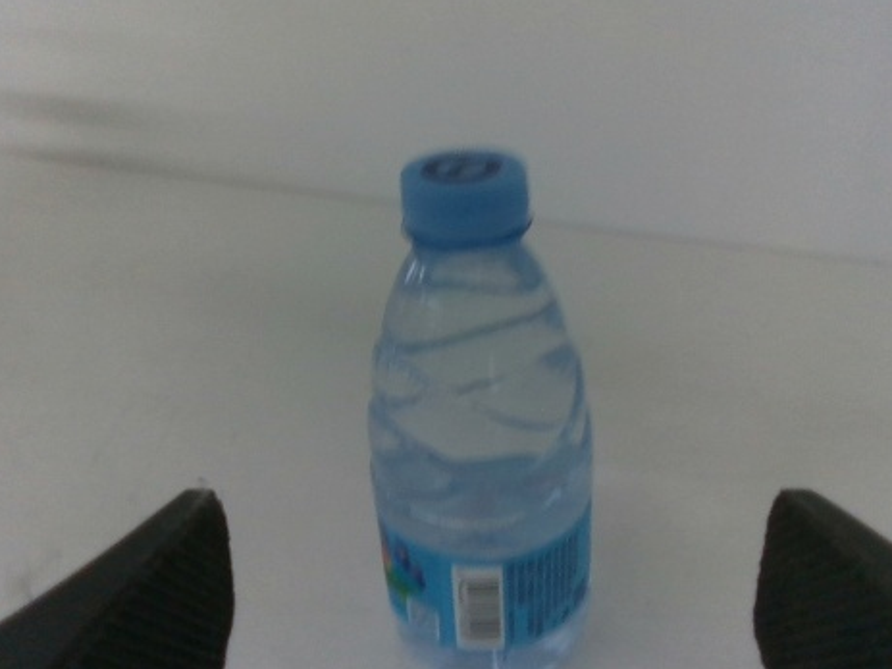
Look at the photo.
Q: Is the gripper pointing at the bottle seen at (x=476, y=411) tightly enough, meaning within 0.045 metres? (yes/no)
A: Yes
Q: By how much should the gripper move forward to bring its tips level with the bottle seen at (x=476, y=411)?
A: 10.1 centimetres
